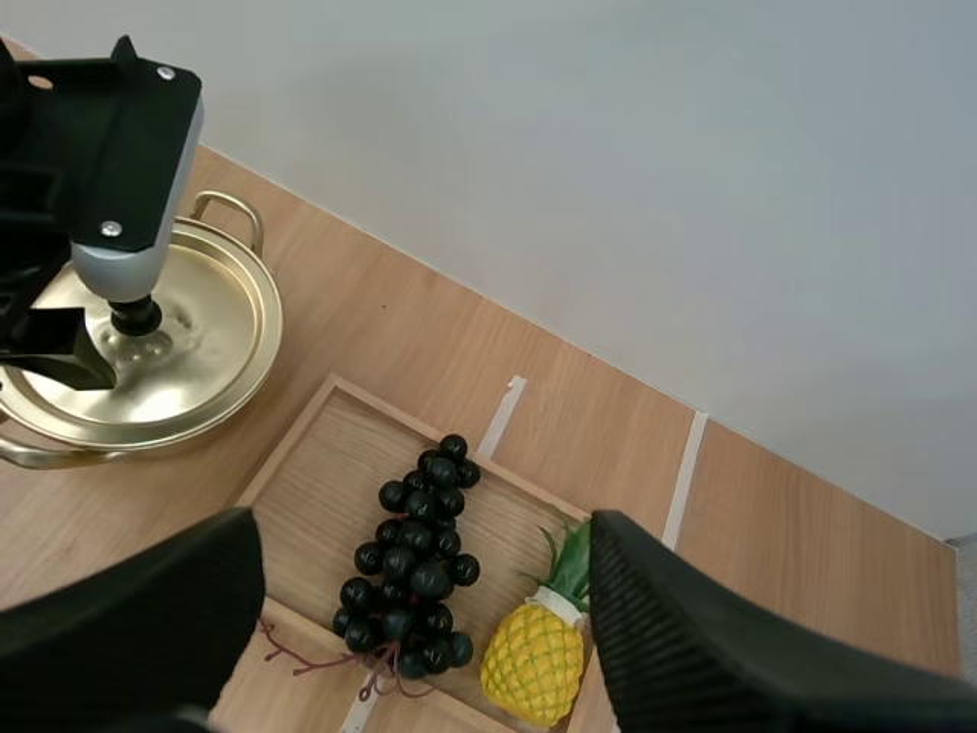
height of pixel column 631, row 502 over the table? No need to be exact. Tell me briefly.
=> Its height is 0 cm.
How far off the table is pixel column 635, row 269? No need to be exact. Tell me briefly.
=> It's 11 cm up.
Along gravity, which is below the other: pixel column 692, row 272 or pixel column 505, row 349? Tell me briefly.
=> Pixel column 505, row 349 is lower.
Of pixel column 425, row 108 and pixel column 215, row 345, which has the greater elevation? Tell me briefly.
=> It's pixel column 425, row 108.
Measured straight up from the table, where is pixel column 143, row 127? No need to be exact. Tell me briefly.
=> It's 23 cm up.
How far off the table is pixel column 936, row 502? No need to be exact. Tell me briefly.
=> Its height is 5 cm.
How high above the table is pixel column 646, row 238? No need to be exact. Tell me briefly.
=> Its height is 14 cm.
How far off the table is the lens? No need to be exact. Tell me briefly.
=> The camera is at 43 cm.
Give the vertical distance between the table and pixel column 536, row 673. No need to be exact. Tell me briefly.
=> It's 6 cm up.
